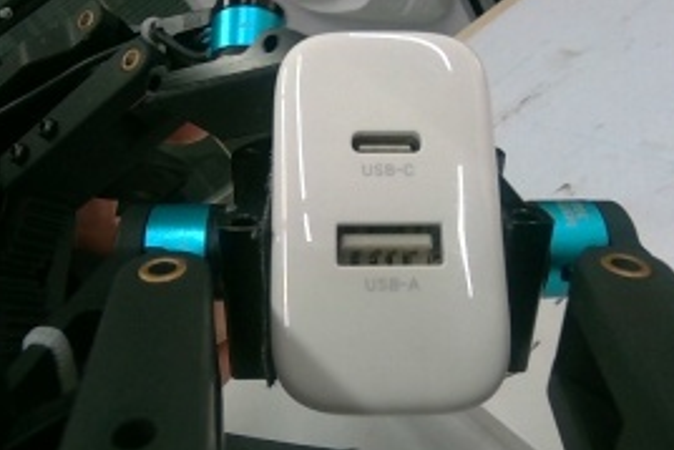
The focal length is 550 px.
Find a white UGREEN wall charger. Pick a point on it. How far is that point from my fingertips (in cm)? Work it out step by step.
Where the fingertips would meet: at (362, 242), depth ≈ 11.2 cm
White UGREEN wall charger: at (388, 257), depth ≈ 8.4 cm
Forward = object depth − fingertip depth = 8.4 − 11.2 = -2.8 cm
Right of the fingertips ≈ 0.2 cm
Down from the fingertips ≈ 0.1 cm
Total distance = √(forward² + right² + down²) = √((-2.8)² + 0.2² + 0.1²) = 2.8 cm
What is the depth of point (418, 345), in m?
0.081
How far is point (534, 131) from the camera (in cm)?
38.1
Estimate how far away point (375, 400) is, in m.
0.078
